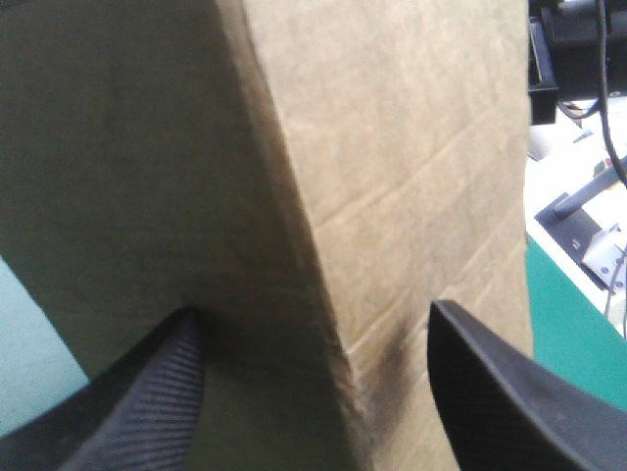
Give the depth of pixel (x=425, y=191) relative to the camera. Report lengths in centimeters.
Depth: 14 centimeters.
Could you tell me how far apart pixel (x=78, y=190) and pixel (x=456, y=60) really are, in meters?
About 0.11 meters.
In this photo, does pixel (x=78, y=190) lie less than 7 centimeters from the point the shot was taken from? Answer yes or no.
no
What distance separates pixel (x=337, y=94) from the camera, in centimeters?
Looks like 10 centimeters.
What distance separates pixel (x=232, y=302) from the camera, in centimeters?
Pixel (x=232, y=302) sits about 11 centimeters away.
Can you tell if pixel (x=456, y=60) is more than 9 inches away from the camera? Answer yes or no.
no
